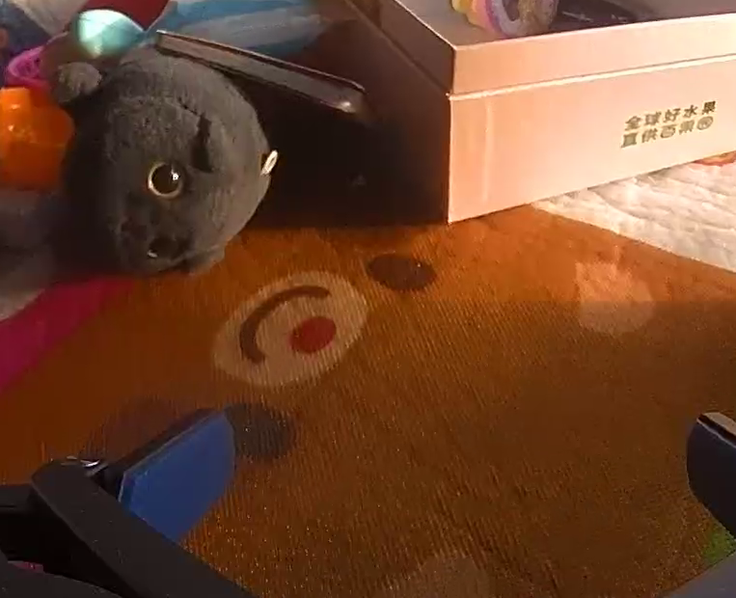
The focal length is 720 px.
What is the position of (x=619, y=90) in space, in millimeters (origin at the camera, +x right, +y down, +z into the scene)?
(92, -77, 247)

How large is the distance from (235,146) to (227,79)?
31 millimetres

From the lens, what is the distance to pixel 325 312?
0.232 meters

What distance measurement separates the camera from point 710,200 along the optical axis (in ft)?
0.881

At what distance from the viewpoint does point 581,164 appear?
0.869 feet

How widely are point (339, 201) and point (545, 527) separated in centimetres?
15.4

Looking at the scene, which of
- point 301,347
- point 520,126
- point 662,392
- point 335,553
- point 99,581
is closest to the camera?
point 99,581

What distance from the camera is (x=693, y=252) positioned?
0.799 feet

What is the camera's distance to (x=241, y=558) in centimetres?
16.9

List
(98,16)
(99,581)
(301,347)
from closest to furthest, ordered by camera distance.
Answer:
(99,581)
(301,347)
(98,16)

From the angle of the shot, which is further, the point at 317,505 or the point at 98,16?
the point at 98,16

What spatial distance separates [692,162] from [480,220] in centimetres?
10.6

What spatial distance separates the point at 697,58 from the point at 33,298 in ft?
0.883

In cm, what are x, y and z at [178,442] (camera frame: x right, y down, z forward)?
(-3.3, 2.5, 12.0)

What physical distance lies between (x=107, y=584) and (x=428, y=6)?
38.3 cm

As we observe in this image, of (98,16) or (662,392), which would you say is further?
(98,16)

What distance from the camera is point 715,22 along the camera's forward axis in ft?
0.795

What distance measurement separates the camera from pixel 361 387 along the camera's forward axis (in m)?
0.209

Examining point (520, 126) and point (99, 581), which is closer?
point (99, 581)

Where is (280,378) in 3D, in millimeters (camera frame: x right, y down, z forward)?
(-26, 24, 213)

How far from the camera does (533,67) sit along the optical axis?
0.760 feet

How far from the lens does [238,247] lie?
261mm

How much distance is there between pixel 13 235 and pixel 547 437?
0.213 m
